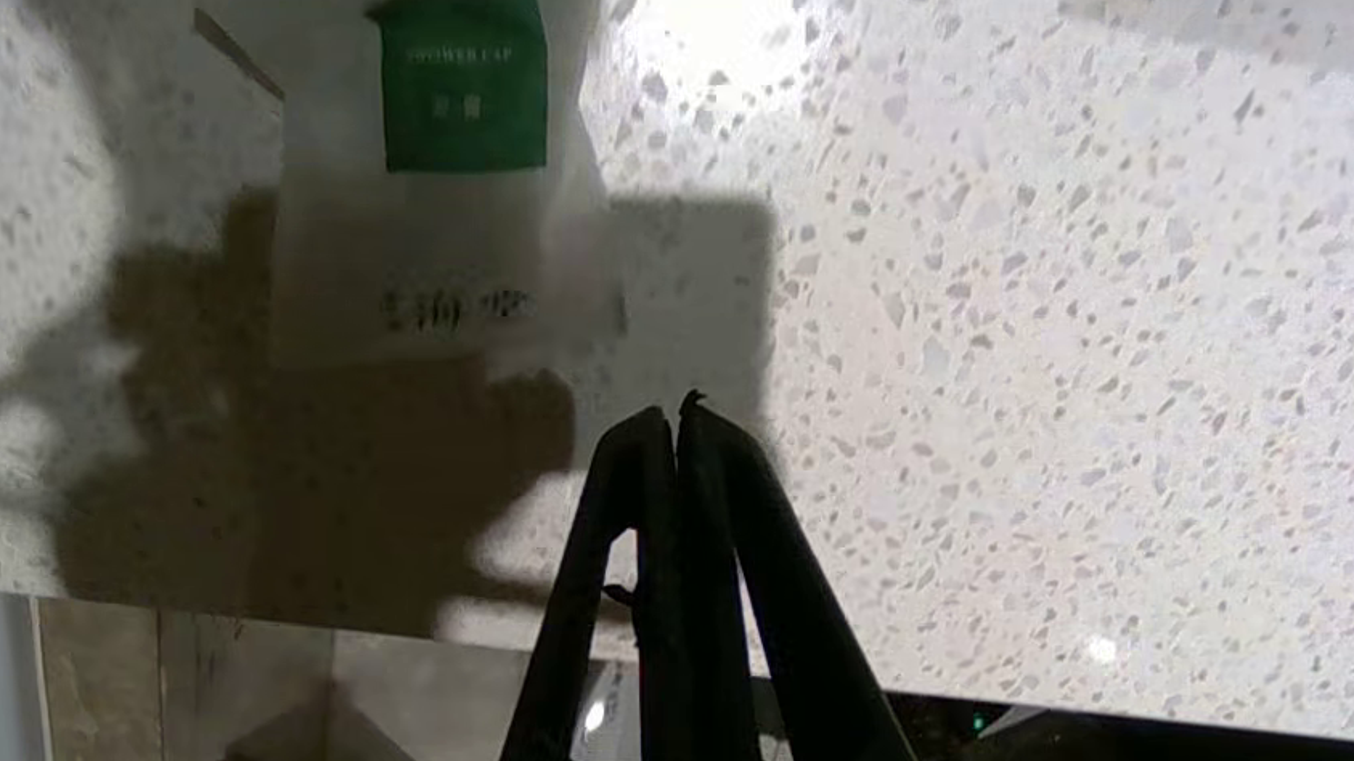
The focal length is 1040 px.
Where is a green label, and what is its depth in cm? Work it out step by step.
Location: (463, 36)
Edge pixels: (382, 87), (547, 74)
Apparent size = √((547 − 382)² + (87 − 74)²) = 166 px
Real size ≈ 2.6 cm
Depth = focal length × real size / apparent size = 1040 × 2.6 / 166 = 16.3 cm
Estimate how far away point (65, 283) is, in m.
0.199
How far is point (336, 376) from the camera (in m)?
0.209
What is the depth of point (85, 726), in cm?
60.1
